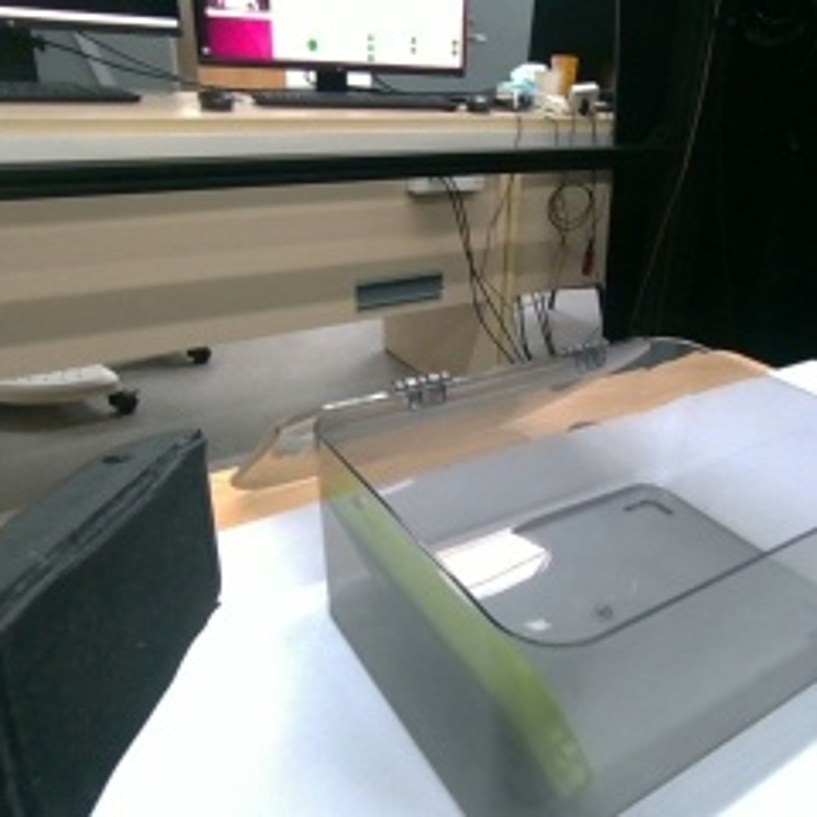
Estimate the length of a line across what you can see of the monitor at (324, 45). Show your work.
Actual size ≈ 59.8 cm
Opposite edges: (199, 45), (464, 45)
Size in the image = 464 − 199 = 265 px
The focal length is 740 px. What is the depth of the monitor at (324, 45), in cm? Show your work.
Depth = focal length × actual size / size in the image = 740 × 59.8 / 265 = 167.0 cm
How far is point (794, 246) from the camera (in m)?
1.544
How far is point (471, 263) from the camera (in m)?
1.695
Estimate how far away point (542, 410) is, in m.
0.400
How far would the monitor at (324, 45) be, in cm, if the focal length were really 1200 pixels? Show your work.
Depth = focal length × actual size / size in the image = 1200 × 59.8 / 265 = 270.8 cm
